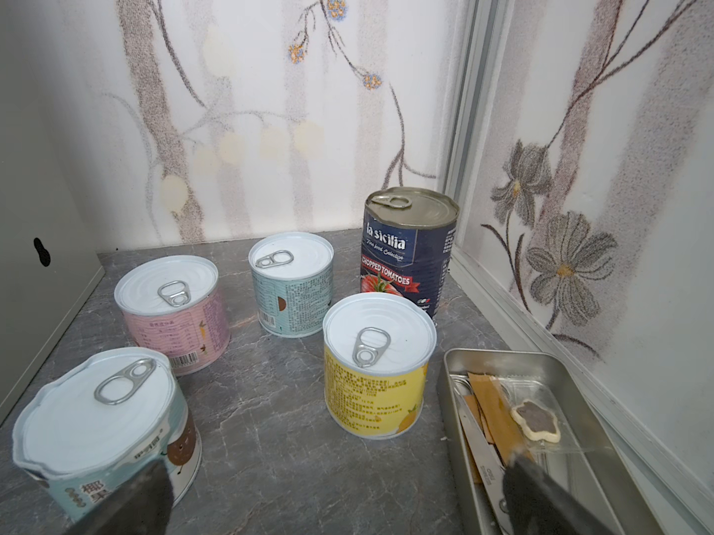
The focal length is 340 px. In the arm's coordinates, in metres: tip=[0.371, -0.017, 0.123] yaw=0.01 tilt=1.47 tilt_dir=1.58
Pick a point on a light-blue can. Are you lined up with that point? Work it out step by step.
Light-blue can: pixel (289, 259)
Spot straight below the gripper: below the image
Offset right in the image: about -0.039 m
Offset up in the image: about 0.207 m
Image right, in the arm's axes = (cos(yaw), sin(yaw)) = (cos(0.01), sin(0.01)) = (1.000, 0.010)
Image up, in the arm's axes = (-sin(yaw), cos(yaw)) = (-0.010, 1.000)
Move = offset right * image right + offset up * image up = -0.039 * (1.000, 0.010) + 0.207 * (-0.010, 1.000) = (-0.041, 0.207) m
New position = tip + move = (0.371, -0.017) + (-0.041, 0.207) = (0.330, 0.190) m
Length of the move = sqrt((-0.041)^2 + 0.207^2) = 0.211 m
Lined up (within 0.02 m)? 0.211 >= 0.02, so no
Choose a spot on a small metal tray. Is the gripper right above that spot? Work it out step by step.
Small metal tray: pixel (588, 471)
Spot straight below the gripper: below the image
Offset right in the image: about 0.155 m
Offset up in the image: about 0.064 m
Image right, in the arm's axes = (cos(yaw), sin(yaw)) = (cos(0.01), sin(0.01)) = (1.000, 0.010)
Image up, in the arm's axes = (-sin(yaw), cos(yaw)) = (-0.010, 1.000)
Move = offset right * image right + offset up * image up = 0.155 * (1.000, 0.010) + 0.064 * (-0.010, 1.000) = (0.154, 0.066) m
New position = tip + move = (0.371, -0.017) + (0.154, 0.066) = (0.525, 0.049) m
Length of the move = sqrt(0.154^2 + 0.066^2) = 0.168 m
Lined up (within 0.02 m)? 0.168 >= 0.02, so no
